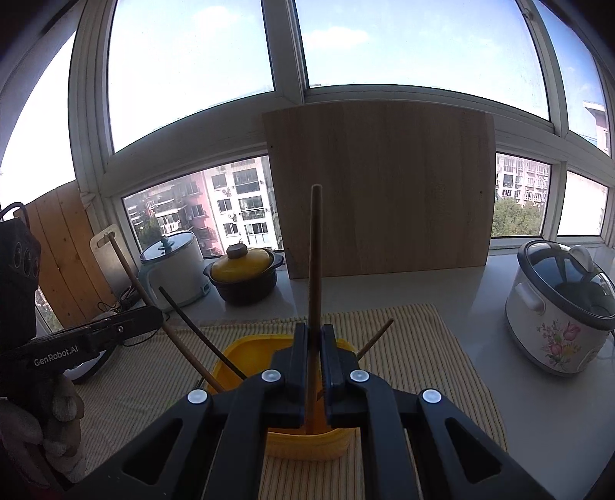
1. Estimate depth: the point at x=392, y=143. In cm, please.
44.4 centimetres
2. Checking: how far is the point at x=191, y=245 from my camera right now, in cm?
54.4 centimetres
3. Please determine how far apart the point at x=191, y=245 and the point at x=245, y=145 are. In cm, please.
28.0 centimetres
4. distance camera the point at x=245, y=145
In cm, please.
49.6 centimetres
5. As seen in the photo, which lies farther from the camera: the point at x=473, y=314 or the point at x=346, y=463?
the point at x=473, y=314
